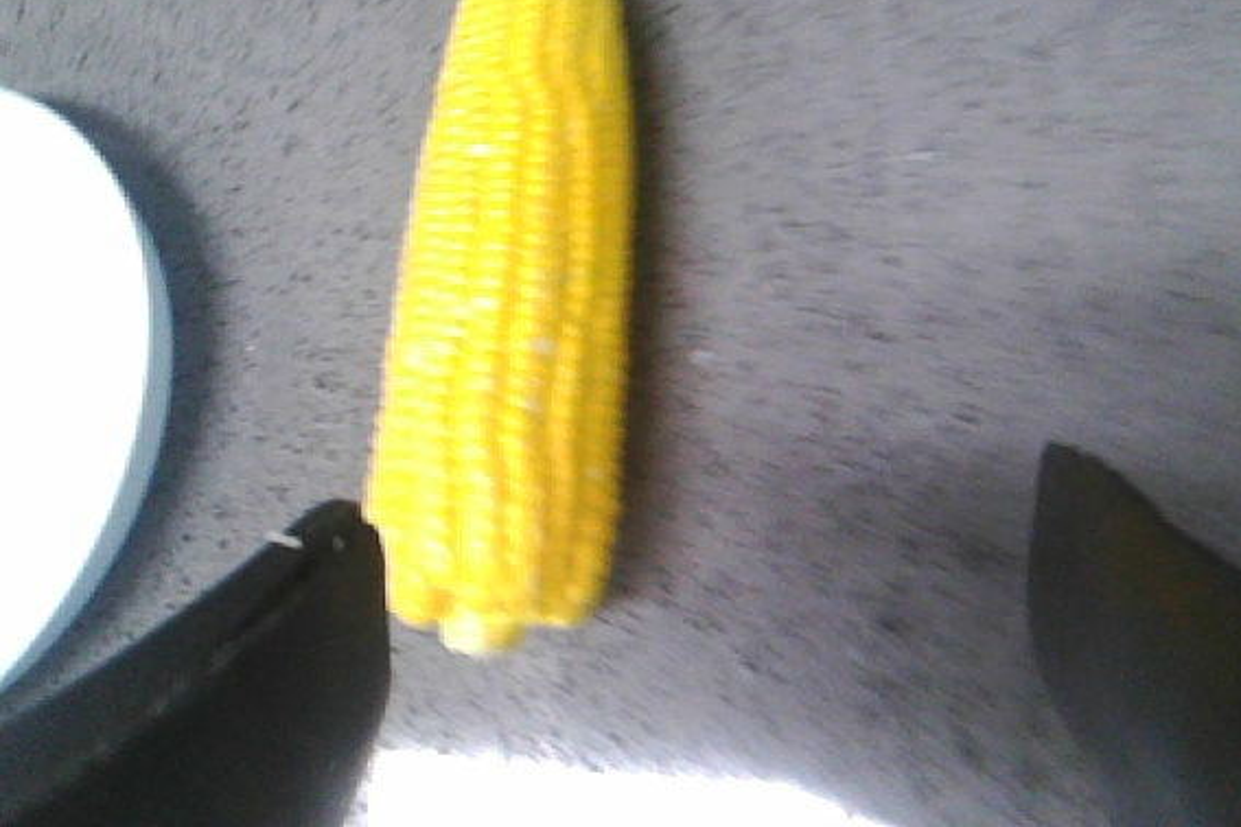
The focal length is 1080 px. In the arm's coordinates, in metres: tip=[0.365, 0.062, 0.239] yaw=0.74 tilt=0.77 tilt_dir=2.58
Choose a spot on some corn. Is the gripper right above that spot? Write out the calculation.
Corn: at (497, 438)
Spot straight below the gripper: (868, 633)
Error right in the image ≈ -0.062 m
Error up in the image ≈ 0.035 m
Image right, in the arm's axes = (cos(yaw), sin(yaw)) = (cos(0.74), sin(0.74)) = (0.738, 0.674)
Image up, in the arm's axes = (-sin(yaw), cos(yaw)) = (-0.674, 0.738)
Move = error right · image right + error up · image up = -0.062 · (0.738, 0.674) + 0.035 · (-0.674, 0.738) = (-0.069, -0.016) m
New position = tip + move = (0.365, 0.062) + (-0.069, -0.016) = (0.296, 0.046) m
Distance to move = √((-0.069)² + (-0.016)²) = 0.071 m
Lined up (within 0.02 m)? 0.071 ≥ 0.02, so no
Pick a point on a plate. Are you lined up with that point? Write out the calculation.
Plate: at (84, 307)
Spot straight below the gripper: (868, 633)
Error right in the image ≈ -0.195 m
Error up in the image ≈ 0.087 m
Image right, in the arm's axes = (cos(yaw), sin(yaw)) = (cos(0.74), sin(0.74)) = (0.738, 0.674)
Image up, in the arm's axes = (-sin(yaw), cos(yaw)) = (-0.674, 0.738)
Move = error right · image right + error up · image up = -0.195 · (0.738, 0.674) + 0.087 · (-0.674, 0.738) = (-0.203, -0.067) m
New position = tip + move = (0.365, 0.062) + (-0.203, -0.067) = (0.162, -0.005) m
Distance to move = √((-0.203)² + (-0.067)²) = 0.214 m
Lined up (within 0.02 m)? 0.214 ≥ 0.02, so no
